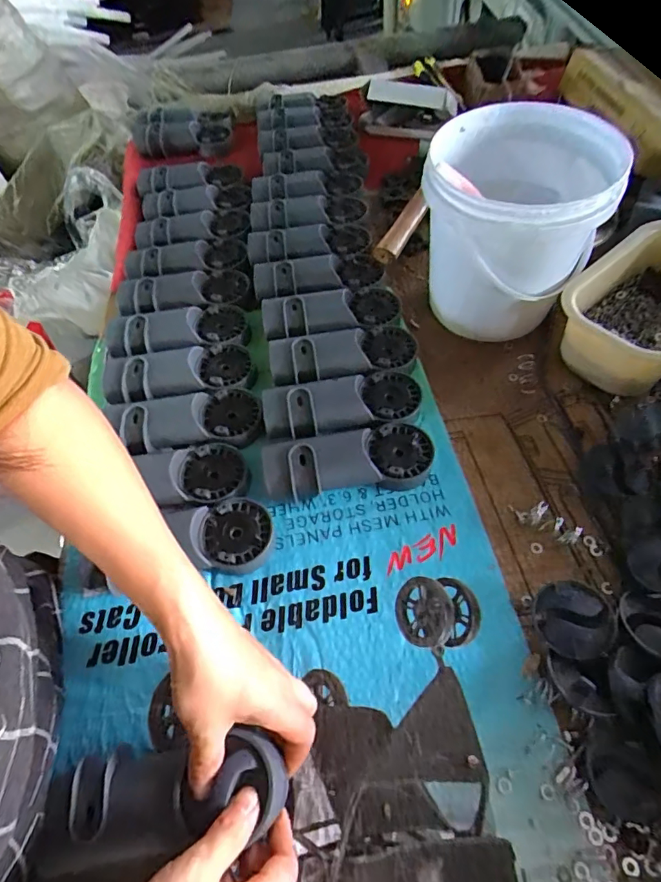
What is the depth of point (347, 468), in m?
0.43
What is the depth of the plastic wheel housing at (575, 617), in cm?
37.2
